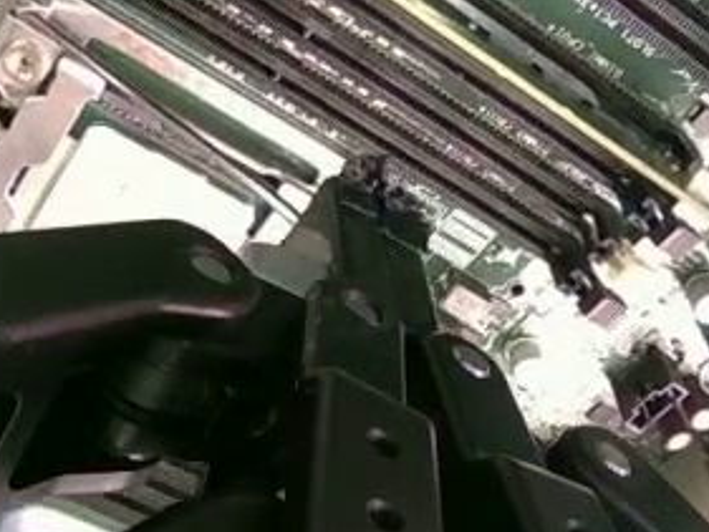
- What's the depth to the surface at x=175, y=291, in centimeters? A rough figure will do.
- About 10 cm.
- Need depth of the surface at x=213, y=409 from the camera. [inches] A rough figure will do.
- About 4 in.
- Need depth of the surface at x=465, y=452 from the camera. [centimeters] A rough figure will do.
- About 11 cm.
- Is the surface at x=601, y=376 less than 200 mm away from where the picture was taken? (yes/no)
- No.
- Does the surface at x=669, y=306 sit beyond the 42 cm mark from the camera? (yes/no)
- No.
